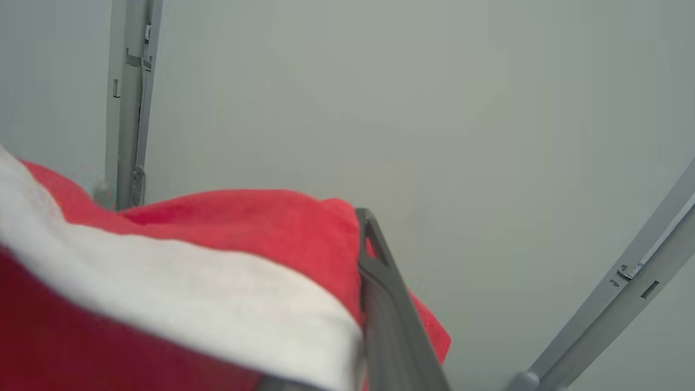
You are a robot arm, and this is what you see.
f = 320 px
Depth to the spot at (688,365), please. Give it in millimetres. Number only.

520

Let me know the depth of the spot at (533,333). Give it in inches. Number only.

23.3

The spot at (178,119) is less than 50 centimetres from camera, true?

No.

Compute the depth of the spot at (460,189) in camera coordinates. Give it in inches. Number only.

22.1

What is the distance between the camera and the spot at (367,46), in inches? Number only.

21.0

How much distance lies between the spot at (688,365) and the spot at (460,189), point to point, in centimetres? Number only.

48.3

